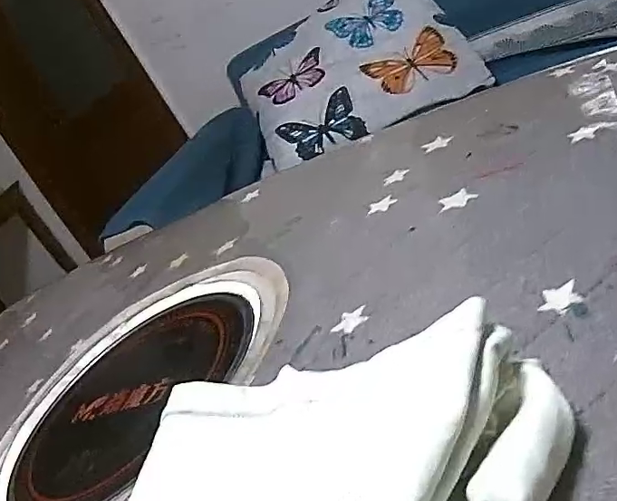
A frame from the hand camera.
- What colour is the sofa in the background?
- Blue
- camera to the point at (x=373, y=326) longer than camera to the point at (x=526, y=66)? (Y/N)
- N.
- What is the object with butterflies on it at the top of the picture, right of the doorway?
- A cushion
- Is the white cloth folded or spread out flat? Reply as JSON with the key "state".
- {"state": "folded"}
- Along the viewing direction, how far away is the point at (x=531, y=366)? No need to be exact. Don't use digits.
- Twenty-three centimetres.
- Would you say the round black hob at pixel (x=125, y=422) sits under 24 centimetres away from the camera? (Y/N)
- N.
